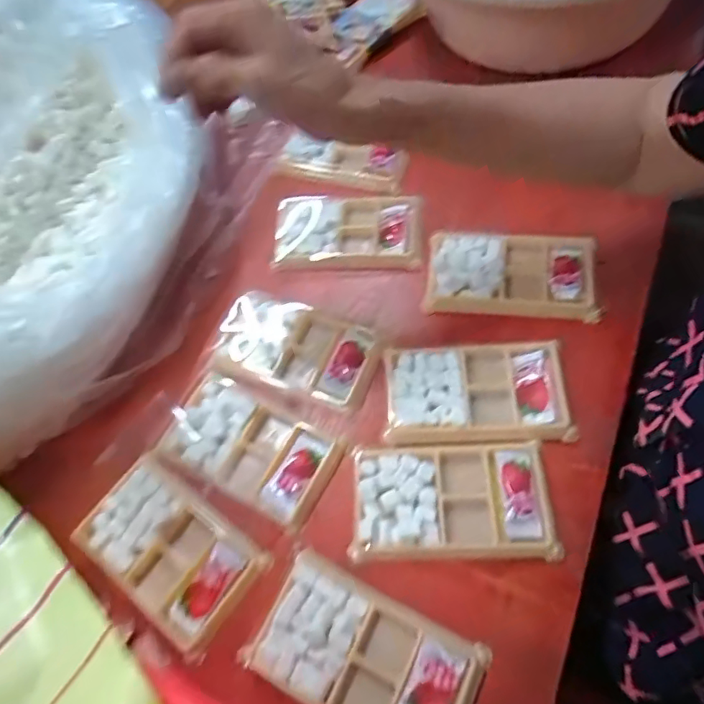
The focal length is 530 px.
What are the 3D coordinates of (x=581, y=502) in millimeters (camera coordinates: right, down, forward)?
(156, 102, 362)

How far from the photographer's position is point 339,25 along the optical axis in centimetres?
61.9

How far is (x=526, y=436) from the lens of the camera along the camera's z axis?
379 mm

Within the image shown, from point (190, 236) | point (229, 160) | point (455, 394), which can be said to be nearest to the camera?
point (455, 394)

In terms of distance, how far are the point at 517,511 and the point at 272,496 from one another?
0.558 feet

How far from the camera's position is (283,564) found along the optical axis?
36.8 cm

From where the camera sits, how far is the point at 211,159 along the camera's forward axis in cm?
56.5

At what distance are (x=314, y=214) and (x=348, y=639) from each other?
0.354 metres

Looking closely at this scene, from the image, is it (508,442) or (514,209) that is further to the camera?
(514,209)

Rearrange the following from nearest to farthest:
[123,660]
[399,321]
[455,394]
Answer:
[123,660], [455,394], [399,321]

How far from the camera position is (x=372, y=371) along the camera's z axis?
16.36 inches

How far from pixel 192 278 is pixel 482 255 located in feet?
0.842

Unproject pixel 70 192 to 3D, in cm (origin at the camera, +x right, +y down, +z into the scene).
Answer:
(-28.1, -15.9, 53.1)

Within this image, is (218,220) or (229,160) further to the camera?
(229,160)

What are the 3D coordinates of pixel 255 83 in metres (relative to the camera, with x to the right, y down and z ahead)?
(-0.054, -0.150, 0.297)

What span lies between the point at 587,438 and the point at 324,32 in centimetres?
52.9

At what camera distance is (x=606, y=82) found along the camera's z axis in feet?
1.140

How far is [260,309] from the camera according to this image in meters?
0.458

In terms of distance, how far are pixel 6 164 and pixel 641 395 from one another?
0.622 metres

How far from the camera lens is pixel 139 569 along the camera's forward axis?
1.217 feet

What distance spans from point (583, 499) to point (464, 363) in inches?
4.91

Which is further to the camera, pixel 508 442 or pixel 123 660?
pixel 508 442

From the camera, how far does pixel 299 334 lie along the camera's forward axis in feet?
1.461
